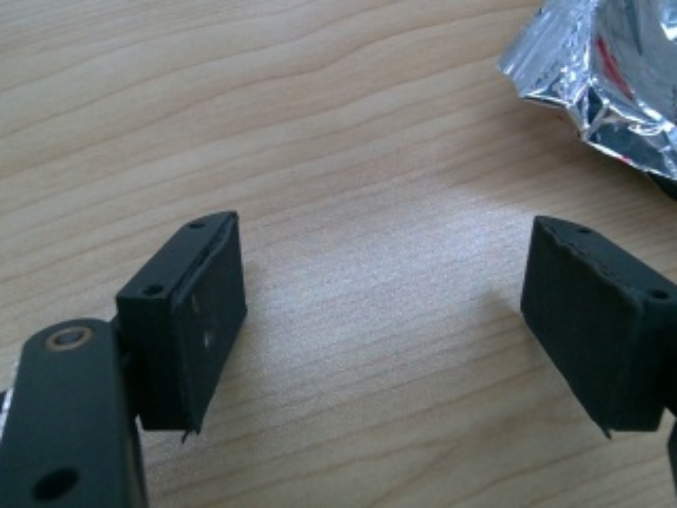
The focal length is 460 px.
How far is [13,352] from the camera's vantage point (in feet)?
0.349

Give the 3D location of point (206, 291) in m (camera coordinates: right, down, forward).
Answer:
(-0.023, 0.006, 0.079)

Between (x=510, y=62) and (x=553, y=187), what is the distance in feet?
0.124

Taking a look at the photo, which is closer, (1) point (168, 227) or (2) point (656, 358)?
(2) point (656, 358)

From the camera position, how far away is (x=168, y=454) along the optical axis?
0.321 feet

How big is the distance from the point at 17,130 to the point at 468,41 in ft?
0.455

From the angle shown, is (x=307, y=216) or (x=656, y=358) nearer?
(x=656, y=358)

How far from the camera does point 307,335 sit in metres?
0.109

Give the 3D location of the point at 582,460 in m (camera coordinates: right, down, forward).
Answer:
(0.054, 0.045, 0.098)

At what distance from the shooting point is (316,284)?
11.4 cm

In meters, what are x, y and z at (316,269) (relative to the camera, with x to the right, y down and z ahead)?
(-0.005, 0.004, 0.115)

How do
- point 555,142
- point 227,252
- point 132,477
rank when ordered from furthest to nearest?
1. point 555,142
2. point 227,252
3. point 132,477

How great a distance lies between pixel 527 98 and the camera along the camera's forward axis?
4.26 inches

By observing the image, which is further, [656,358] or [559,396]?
[559,396]

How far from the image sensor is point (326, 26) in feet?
0.490

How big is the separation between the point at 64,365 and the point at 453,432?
7.7cm

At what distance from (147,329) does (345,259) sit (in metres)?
0.058

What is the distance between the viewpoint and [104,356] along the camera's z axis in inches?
2.52

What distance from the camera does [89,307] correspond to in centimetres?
11.1

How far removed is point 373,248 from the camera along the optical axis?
11.8cm

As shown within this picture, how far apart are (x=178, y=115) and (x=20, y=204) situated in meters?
0.047

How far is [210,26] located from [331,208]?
0.077m

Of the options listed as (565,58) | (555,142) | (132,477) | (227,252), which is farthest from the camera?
(555,142)
